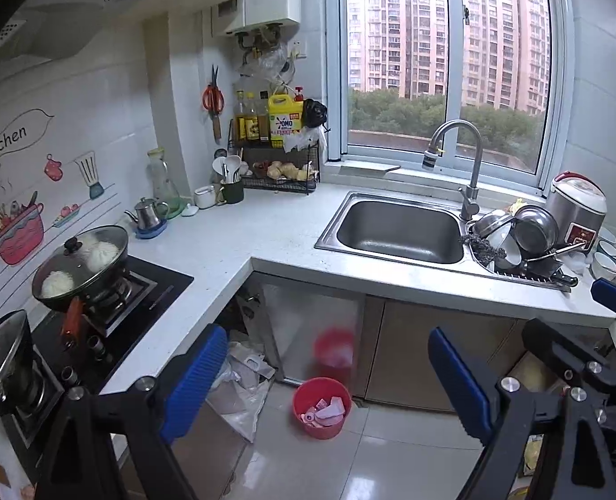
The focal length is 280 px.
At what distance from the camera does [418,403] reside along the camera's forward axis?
898 mm

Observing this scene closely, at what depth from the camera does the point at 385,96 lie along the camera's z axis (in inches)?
36.21

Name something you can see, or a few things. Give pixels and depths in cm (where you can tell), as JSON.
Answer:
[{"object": "L-shaped white counter", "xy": [250, 237], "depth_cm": 79.6}, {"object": "steel sink", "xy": [402, 232], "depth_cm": 97.2}, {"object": "red trash bin", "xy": [321, 407], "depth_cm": 95.4}, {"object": "rice cooker", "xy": [577, 205]}, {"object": "lidded pan", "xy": [82, 263]}]

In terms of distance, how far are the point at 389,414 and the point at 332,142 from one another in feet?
3.839

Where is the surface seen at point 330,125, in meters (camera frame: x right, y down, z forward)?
(0.085, -0.501, 1.019)

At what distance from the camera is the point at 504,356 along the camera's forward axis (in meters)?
0.610

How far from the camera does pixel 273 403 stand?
1.065 metres

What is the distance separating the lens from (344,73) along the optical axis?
0.893 meters

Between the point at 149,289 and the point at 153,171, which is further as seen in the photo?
the point at 153,171

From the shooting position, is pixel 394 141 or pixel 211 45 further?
pixel 394 141

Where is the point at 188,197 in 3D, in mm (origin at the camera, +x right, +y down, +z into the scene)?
(-458, -202, 972)

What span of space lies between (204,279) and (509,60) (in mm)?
1254

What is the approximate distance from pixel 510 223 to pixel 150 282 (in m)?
1.013

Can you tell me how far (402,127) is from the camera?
969mm

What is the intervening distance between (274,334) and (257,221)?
38.0cm

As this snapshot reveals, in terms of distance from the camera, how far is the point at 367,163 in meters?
1.063

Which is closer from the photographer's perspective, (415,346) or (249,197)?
(415,346)

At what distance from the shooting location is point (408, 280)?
0.594 meters
